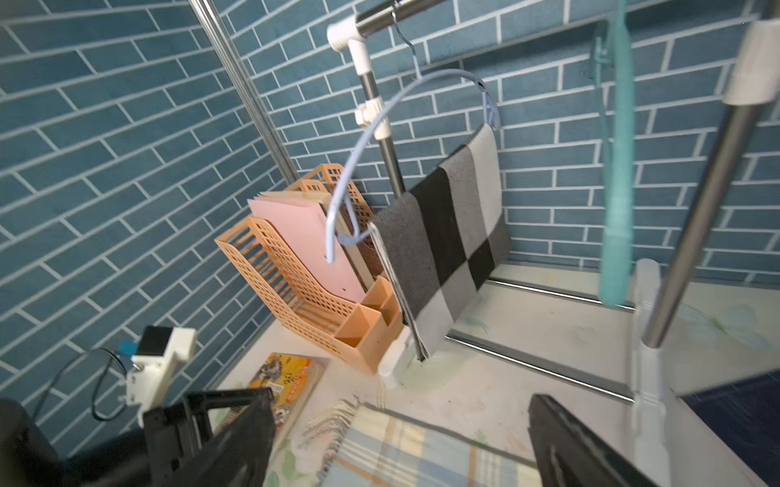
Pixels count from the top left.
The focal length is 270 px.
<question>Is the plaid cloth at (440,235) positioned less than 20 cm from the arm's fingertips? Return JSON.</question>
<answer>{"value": false}</answer>
